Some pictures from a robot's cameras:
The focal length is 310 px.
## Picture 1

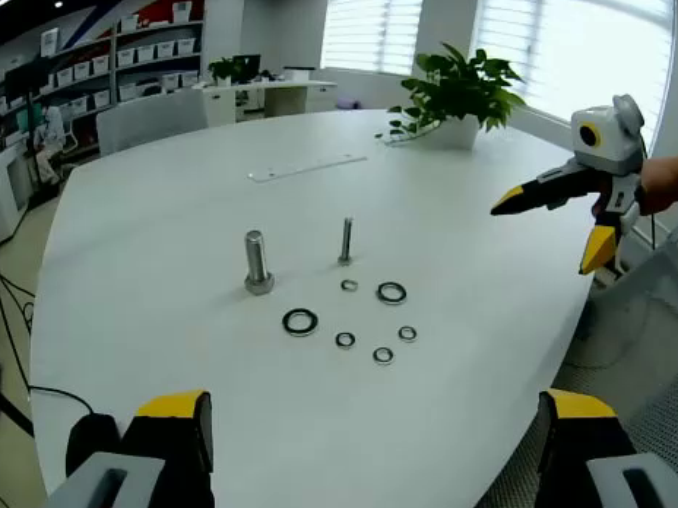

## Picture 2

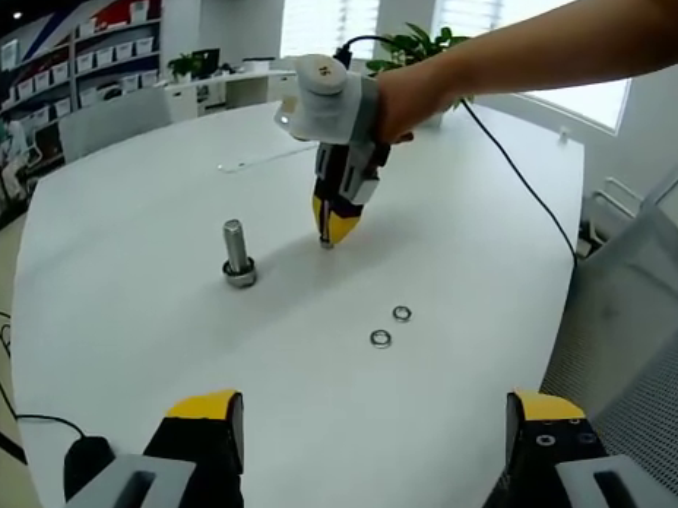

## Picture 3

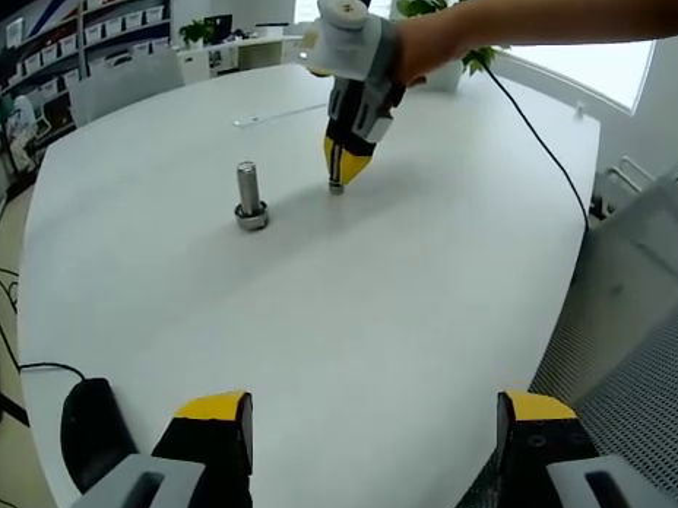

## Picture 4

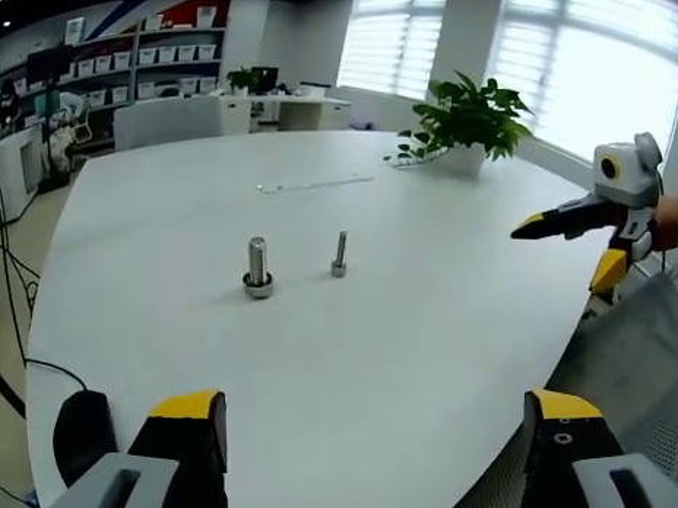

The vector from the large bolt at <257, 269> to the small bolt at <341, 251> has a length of 111 mm.
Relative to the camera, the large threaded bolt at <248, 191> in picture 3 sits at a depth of 282 mm.
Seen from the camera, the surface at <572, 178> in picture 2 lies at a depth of 727 mm.
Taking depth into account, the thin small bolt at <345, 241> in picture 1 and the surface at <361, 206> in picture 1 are 168 mm apart.
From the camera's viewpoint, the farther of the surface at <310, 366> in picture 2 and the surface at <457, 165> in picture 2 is the surface at <457, 165> in picture 2.
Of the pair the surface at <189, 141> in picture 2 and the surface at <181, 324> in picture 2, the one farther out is the surface at <189, 141> in picture 2.
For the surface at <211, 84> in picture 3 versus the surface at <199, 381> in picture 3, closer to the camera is the surface at <199, 381> in picture 3.
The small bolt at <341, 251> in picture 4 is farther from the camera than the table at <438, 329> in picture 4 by 60 mm.
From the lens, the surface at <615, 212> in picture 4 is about 234 mm away.
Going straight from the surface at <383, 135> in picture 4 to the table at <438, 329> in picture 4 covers 1340 mm.
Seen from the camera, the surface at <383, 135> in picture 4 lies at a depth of 1474 mm.
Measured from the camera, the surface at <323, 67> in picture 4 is 4376 mm away.
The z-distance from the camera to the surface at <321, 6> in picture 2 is 3112 mm.
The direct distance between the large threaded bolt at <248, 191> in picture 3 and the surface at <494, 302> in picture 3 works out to 247 mm.
